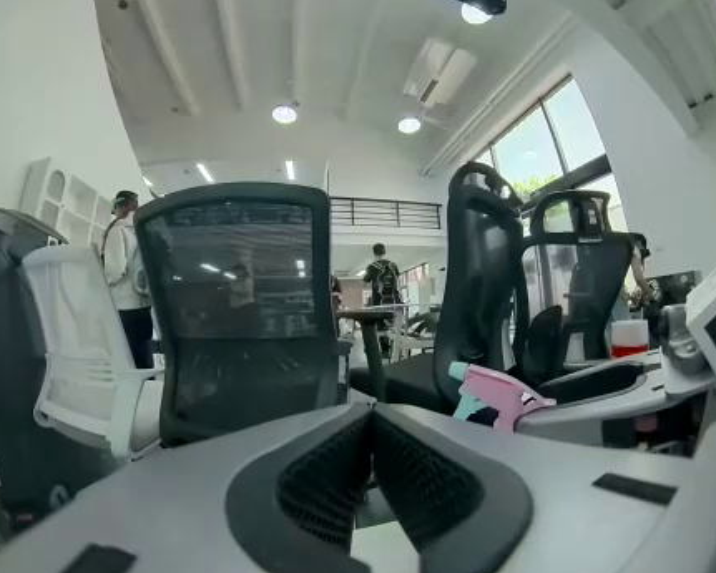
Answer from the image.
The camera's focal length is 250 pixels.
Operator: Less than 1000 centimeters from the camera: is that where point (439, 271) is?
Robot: Yes
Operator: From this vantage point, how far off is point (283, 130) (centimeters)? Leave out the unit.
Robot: 509.1
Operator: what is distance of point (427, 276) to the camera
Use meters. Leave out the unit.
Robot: 5.657
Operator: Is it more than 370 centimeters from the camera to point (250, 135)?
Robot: Yes
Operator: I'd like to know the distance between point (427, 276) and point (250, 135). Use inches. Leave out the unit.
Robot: 207.8
